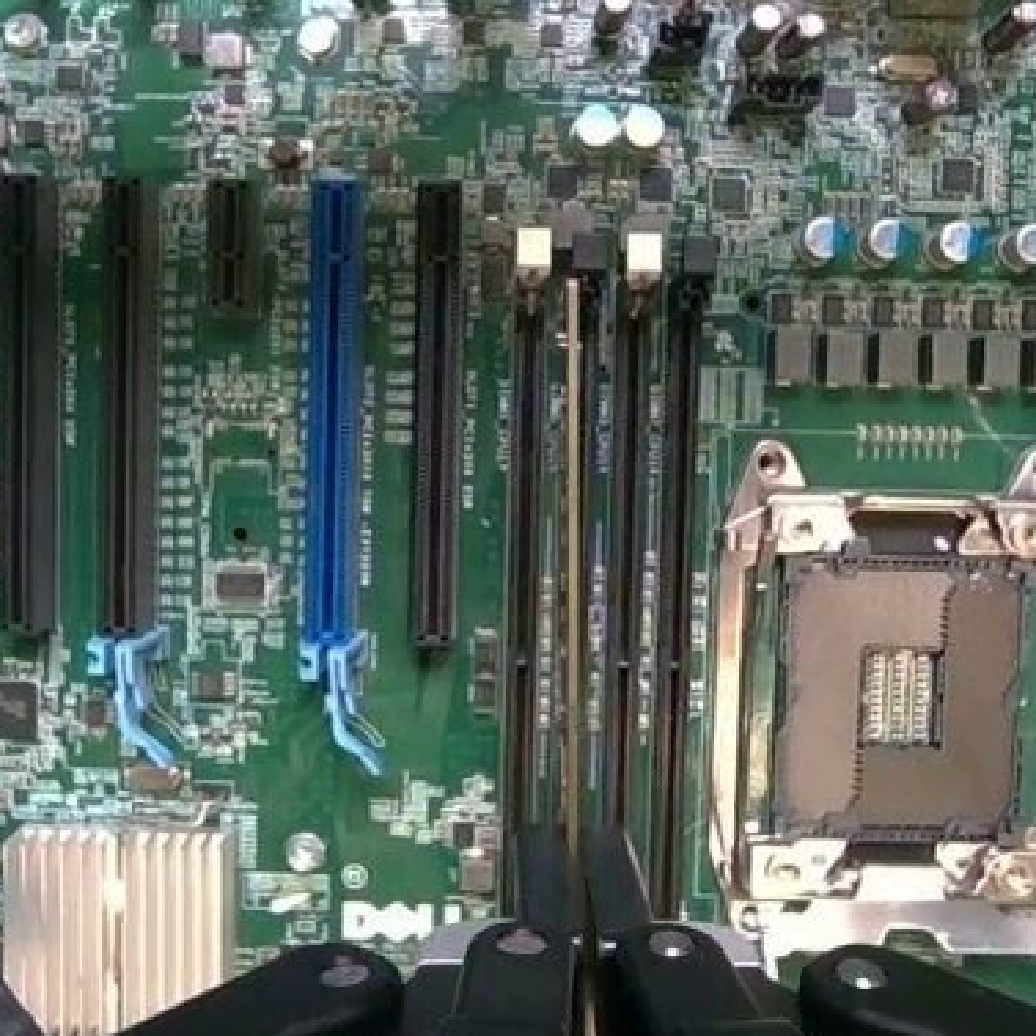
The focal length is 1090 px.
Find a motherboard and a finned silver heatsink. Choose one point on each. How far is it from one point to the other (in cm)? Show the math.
Motherboard: pixel (364, 427), depth ≈ 22.0 cm
Finned silver heatsink: pixel (119, 919), depth ≈ 21.7 cm
Gap in the image plane ≈ 11.1 cm
Depth gap = 22.0 − 21.7 = 0.3 cm
Total distance = √(gap in the image plane² + depth gap²) = √(11.1² + 0.3²) = 11.1 cm
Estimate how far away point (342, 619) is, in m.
0.214
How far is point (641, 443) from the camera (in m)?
0.218
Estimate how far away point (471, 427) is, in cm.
22.0
